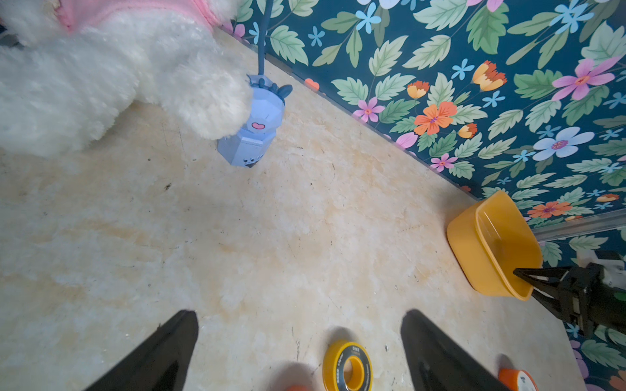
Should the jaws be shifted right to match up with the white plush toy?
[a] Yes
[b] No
[b] No

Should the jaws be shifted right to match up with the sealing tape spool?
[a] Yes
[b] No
[a] Yes

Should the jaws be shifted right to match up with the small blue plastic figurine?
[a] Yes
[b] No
[b] No

